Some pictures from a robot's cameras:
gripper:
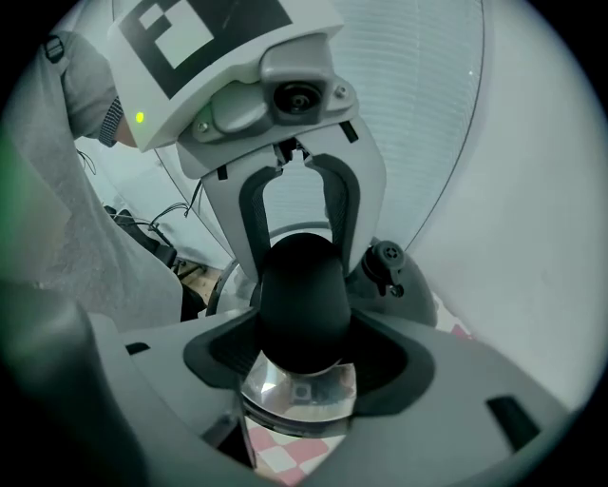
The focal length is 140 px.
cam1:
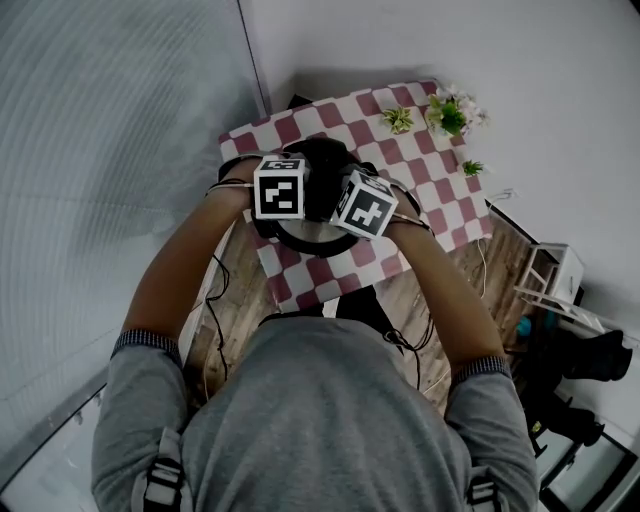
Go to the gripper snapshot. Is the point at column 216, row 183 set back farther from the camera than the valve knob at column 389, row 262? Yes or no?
no
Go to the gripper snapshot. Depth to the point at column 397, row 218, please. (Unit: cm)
45.0 cm
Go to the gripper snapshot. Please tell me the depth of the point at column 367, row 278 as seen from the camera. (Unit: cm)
10.5 cm
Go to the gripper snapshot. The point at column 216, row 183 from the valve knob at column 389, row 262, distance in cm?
14.0 cm
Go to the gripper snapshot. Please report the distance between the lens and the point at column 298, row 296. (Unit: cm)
10.1 cm
